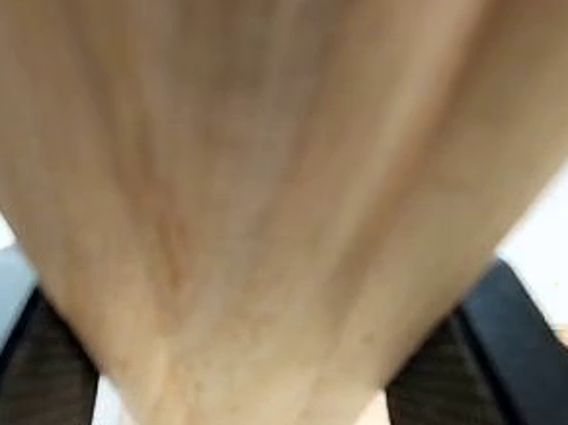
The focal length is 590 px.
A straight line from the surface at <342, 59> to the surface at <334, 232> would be 2cm long.
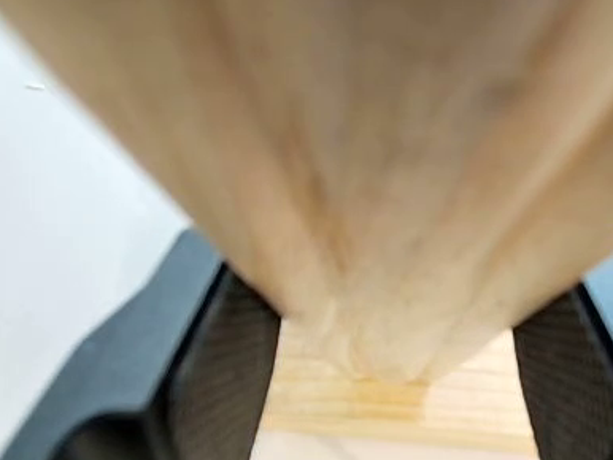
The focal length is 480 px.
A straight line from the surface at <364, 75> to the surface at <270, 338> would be 5cm long.
